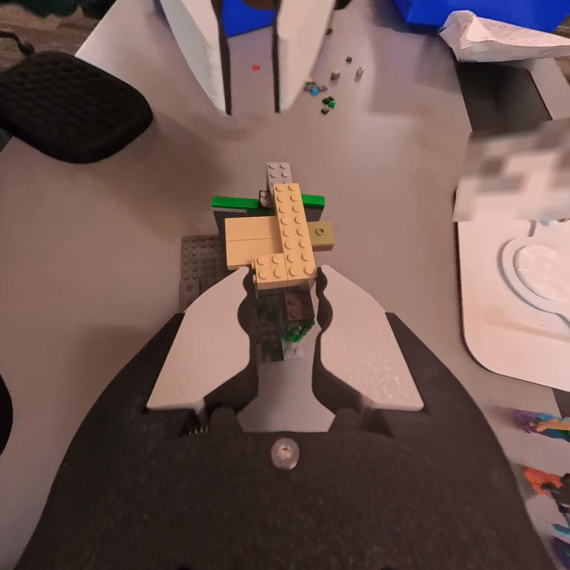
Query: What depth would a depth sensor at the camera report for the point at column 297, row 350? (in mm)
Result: 189mm, roughly.
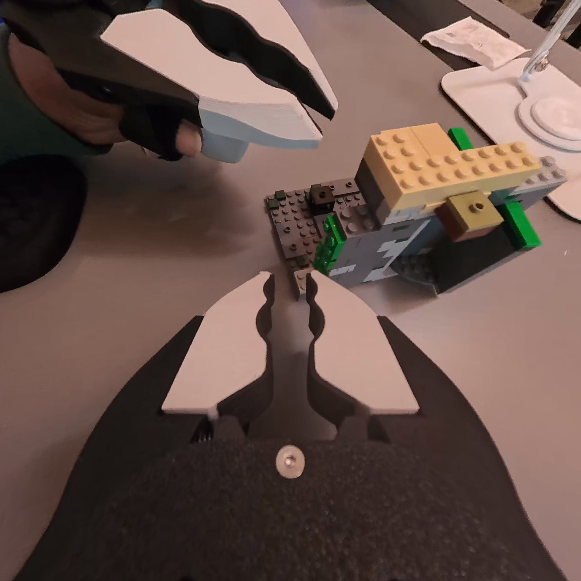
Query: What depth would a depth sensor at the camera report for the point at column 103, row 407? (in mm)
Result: 144mm, roughly.
